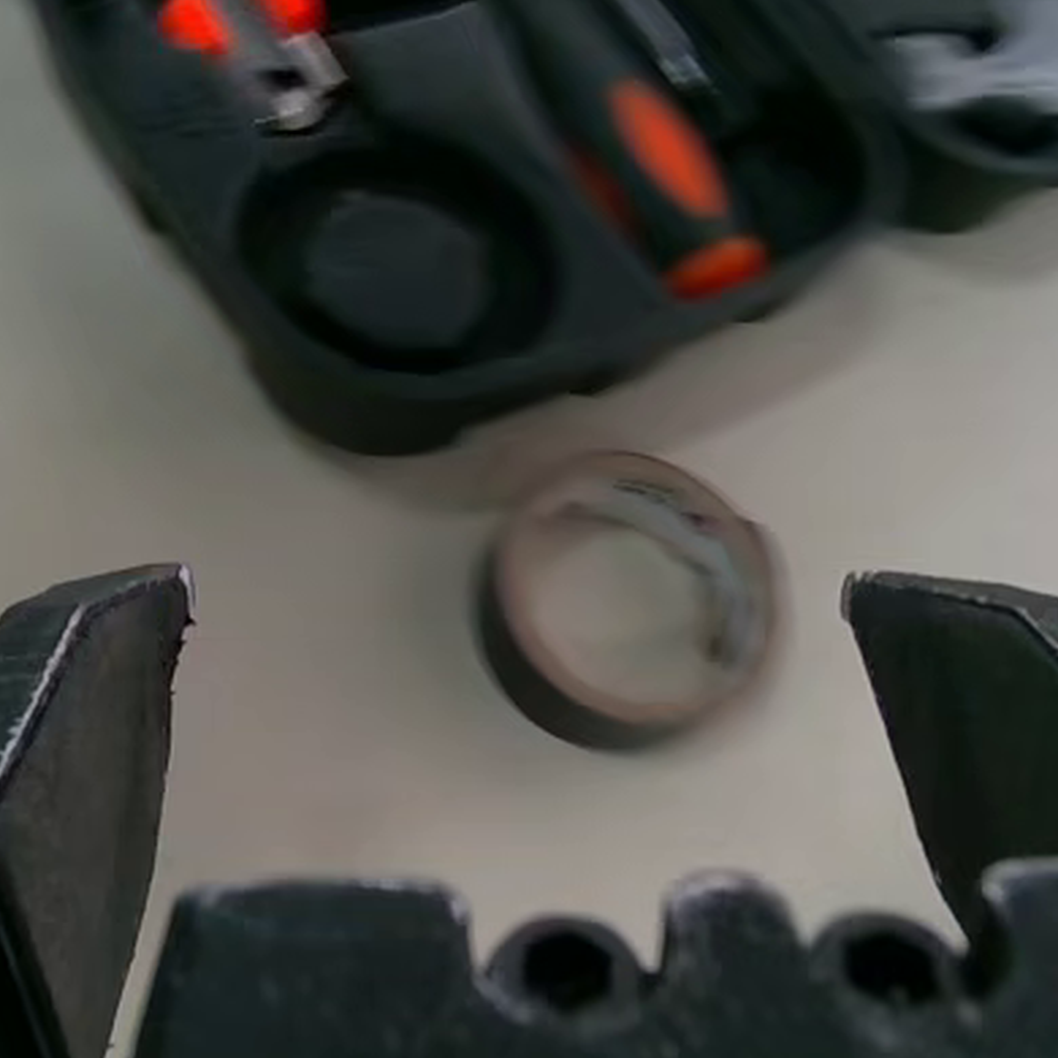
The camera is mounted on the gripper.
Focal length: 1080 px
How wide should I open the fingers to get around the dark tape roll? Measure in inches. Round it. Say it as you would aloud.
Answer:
two inches
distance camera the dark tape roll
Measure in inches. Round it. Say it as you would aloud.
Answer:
eight inches
